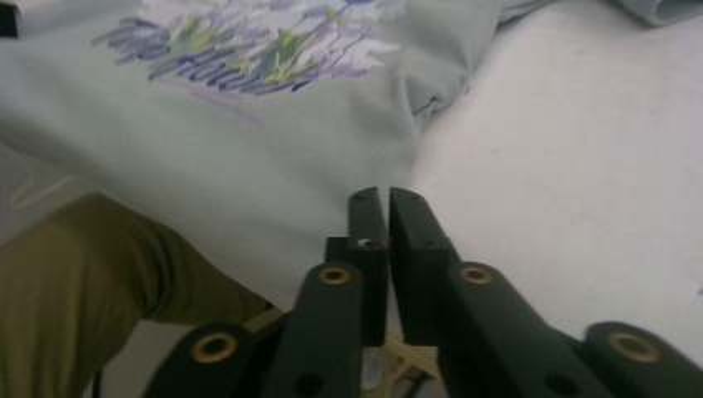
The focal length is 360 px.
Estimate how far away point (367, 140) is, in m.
0.128
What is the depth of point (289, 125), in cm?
15.0
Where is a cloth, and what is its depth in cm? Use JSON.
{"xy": [101, 269], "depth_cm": 35.1}
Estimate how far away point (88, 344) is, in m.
0.333
